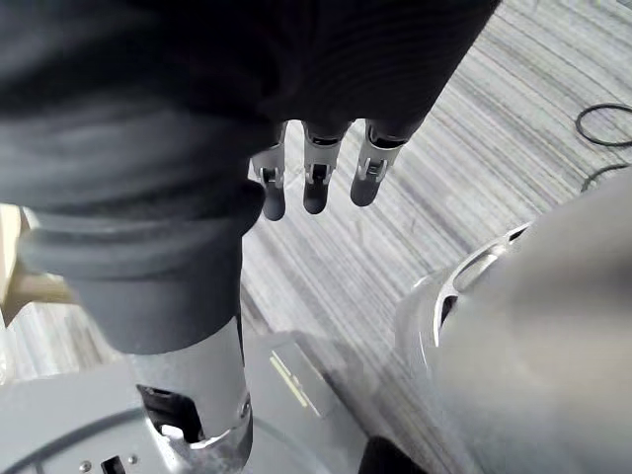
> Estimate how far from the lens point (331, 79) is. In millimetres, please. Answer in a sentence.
The range from the camera to point (331, 79) is 71 mm.
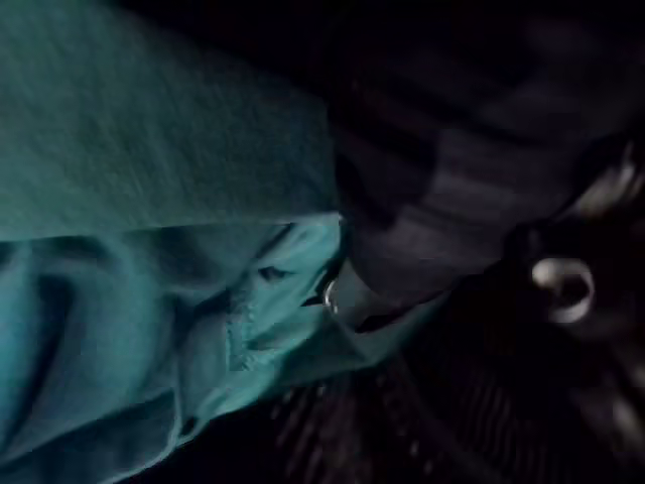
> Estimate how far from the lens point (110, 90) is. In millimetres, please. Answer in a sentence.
The range from the camera to point (110, 90) is 53 mm.
